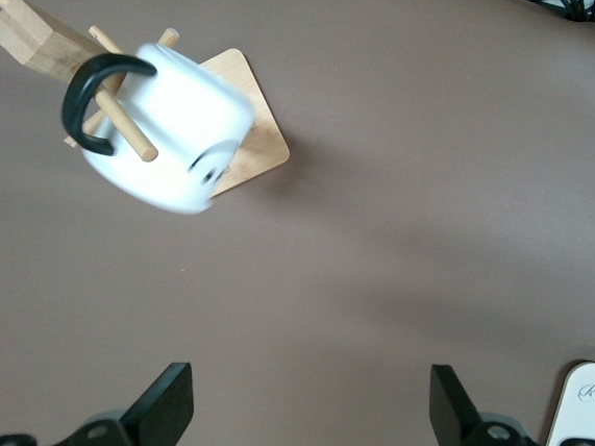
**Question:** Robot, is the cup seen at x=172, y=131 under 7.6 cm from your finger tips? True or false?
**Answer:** False.

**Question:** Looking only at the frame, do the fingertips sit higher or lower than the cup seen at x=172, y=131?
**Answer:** Lower.

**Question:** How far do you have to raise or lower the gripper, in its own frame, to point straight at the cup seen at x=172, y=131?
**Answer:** Up by 11.9 cm.

